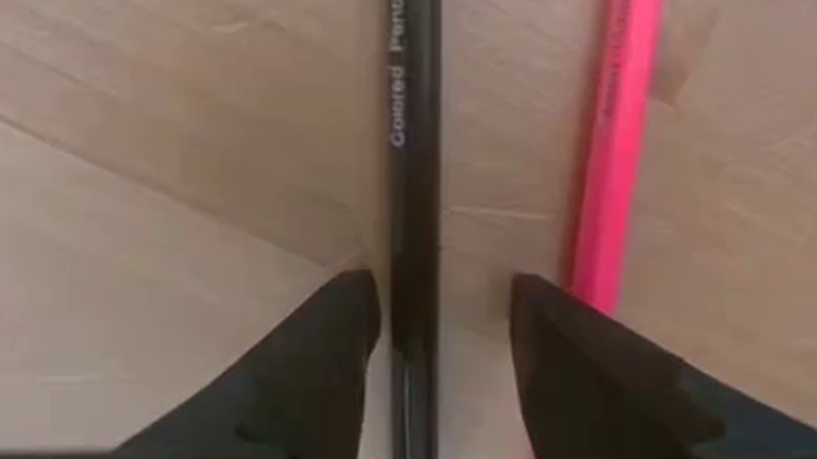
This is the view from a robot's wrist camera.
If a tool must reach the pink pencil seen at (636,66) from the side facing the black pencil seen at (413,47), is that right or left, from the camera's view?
left
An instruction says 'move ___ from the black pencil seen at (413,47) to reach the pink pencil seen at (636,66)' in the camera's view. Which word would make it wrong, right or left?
left
